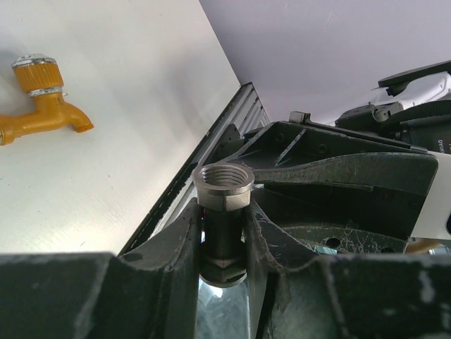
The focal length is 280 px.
> If the camera swivels sideways, in which direction, left or right, does the orange faucet get centred before it is lost?
Left
> To close the horizontal gap between the orange faucet and the gripper by moving only the gripper, should it be shifted left or right?
Left
